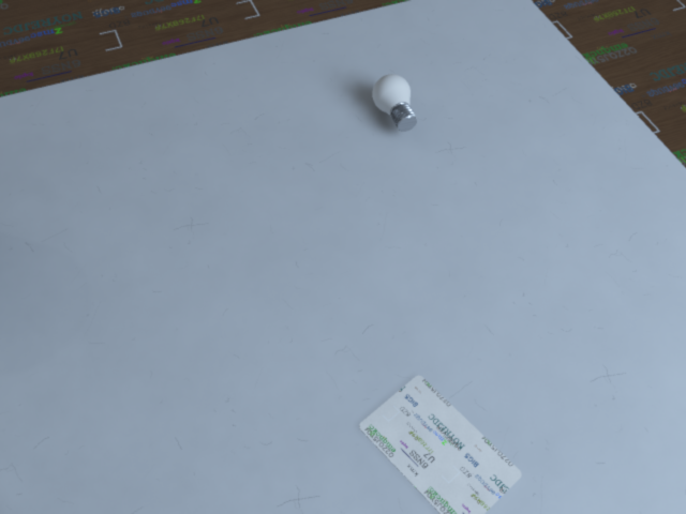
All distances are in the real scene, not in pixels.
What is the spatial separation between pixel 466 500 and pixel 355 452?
0.069 metres

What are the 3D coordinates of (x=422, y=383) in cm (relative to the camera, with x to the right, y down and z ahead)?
(5.0, 8.0, 47.0)

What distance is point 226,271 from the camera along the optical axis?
512 mm

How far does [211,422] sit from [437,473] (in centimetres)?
13.8

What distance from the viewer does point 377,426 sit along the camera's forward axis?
1.482ft

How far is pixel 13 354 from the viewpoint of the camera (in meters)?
0.466

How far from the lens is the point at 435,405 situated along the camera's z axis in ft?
1.516

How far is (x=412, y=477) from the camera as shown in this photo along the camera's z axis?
435 millimetres

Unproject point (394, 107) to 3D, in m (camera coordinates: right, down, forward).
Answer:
(0.041, -0.118, 0.587)

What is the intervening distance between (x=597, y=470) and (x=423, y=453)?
103 mm

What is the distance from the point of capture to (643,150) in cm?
60.2

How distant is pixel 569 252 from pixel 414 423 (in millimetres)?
180

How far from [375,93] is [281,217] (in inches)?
5.33

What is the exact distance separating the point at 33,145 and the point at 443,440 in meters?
0.381

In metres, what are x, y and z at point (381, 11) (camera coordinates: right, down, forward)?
(0.035, -0.229, 0.690)

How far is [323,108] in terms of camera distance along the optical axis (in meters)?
0.611

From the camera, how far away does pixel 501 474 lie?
1.440 ft

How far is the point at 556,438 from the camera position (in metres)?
0.455
